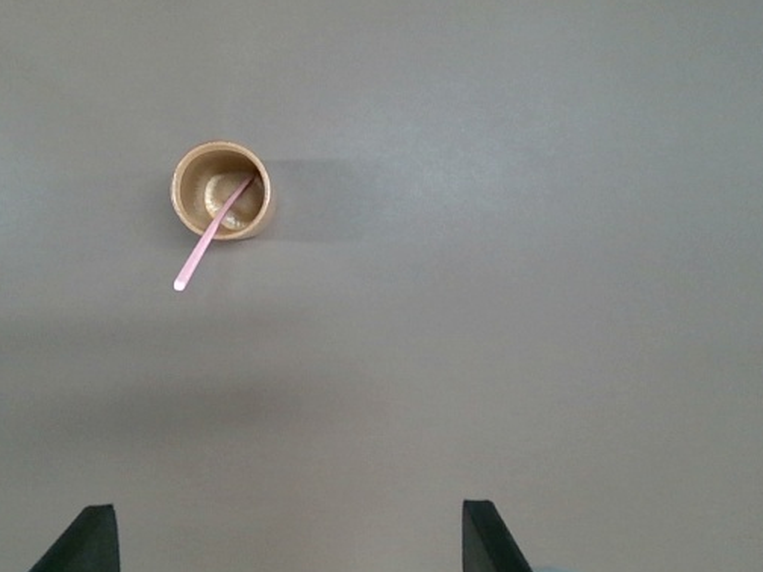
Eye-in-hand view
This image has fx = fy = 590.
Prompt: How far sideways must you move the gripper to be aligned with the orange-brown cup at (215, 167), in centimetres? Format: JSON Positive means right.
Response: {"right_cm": -9.2}

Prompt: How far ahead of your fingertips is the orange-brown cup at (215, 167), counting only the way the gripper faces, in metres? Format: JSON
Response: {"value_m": 0.407}

